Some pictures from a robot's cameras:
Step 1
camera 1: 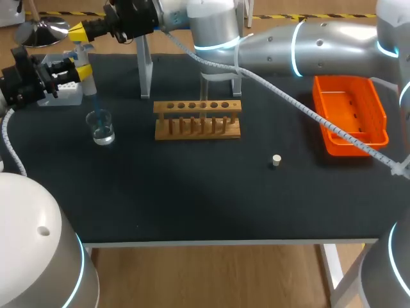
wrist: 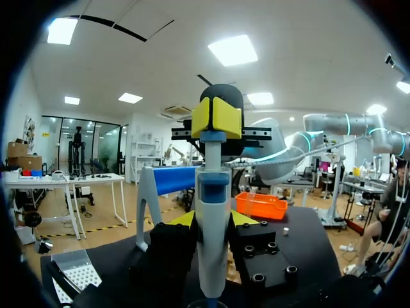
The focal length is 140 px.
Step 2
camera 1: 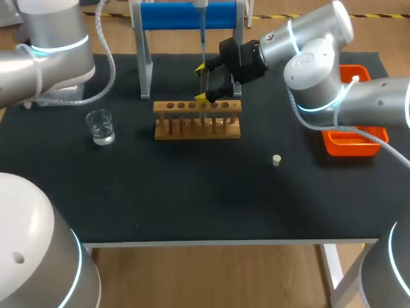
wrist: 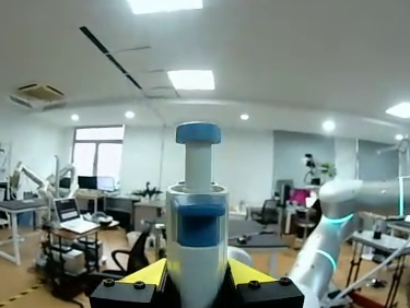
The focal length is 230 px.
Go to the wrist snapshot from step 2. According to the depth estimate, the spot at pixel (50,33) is 1.72 meters from the camera.
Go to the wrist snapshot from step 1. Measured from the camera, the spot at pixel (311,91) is 2.12 meters away.
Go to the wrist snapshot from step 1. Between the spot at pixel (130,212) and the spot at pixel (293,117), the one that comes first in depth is the spot at pixel (130,212).
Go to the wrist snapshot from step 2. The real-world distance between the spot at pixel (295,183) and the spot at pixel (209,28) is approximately 4.39 meters.
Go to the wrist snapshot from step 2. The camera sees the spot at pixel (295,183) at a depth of 5.29 meters.
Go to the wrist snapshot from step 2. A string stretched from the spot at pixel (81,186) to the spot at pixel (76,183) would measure 2.85 meters.
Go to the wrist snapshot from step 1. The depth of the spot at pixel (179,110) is 4.27 meters.
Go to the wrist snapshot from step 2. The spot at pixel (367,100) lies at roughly 3.03 meters from the camera.
